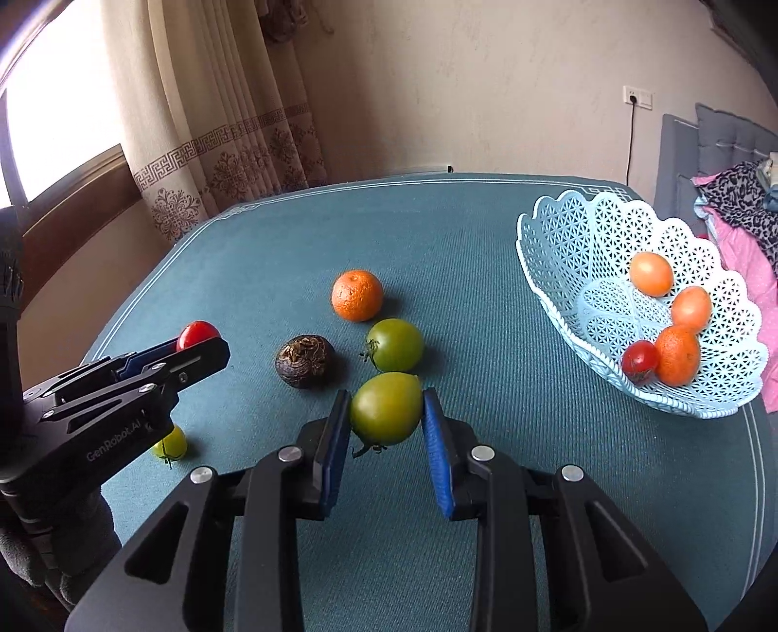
Query: Test: the dark brown fruit width greater than 3 cm?
Result: Yep.
Query: Please report the distance between the lens and the dark brown fruit.
Result: Around 18.7 cm.
Query: Estimate the distance between the camera and the light blue lattice basket.
Result: Around 20.0 cm.
Query: how far apart the small red tomato near (639,361) and the yellow-green tomato near (387,407)
Result: Around 15.1 cm.
